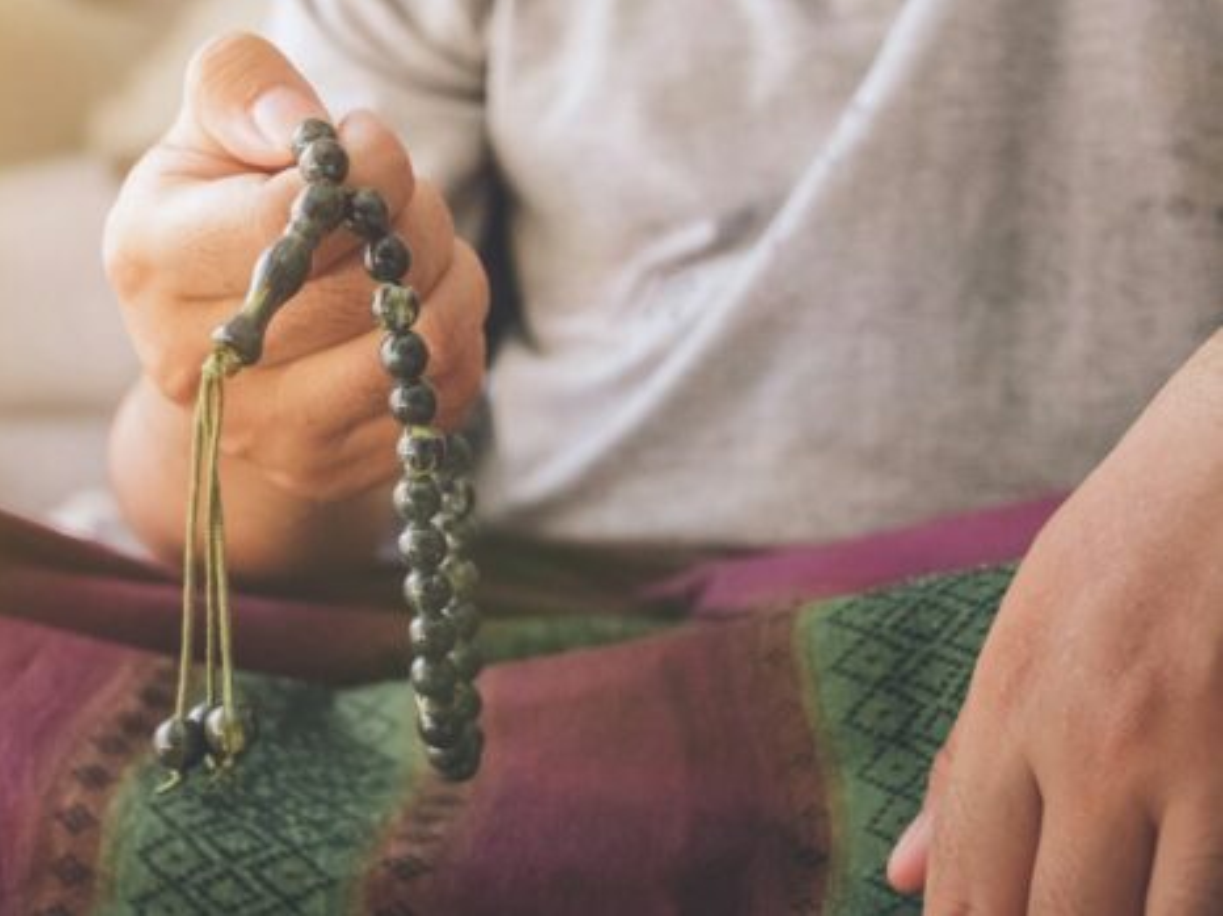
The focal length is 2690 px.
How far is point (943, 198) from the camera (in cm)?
79.6
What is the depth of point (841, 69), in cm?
81.6
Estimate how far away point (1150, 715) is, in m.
0.59
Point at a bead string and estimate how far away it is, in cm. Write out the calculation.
Position in the image: (415, 489)
Edges: (331, 127), (431, 762)
Span in the image = sqrt((431 - 331)^2 + (762 - 127)^2) = 643 px
Actual span ≈ 15.0 cm
Distance from the camera = focal length * actual span / span in the image = 2690 * 15.0 / 643 = 62.8 cm
